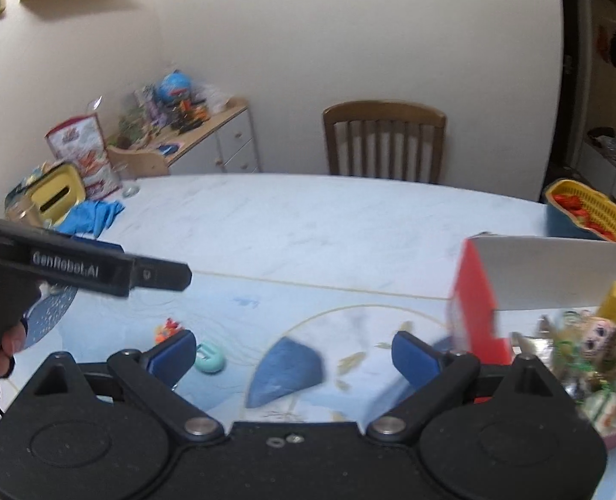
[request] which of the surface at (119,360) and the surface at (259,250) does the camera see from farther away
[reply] the surface at (259,250)
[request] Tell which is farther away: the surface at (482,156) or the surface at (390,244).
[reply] the surface at (482,156)
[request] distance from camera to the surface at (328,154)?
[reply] 118.5 cm
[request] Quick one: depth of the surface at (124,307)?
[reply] 40.4 cm
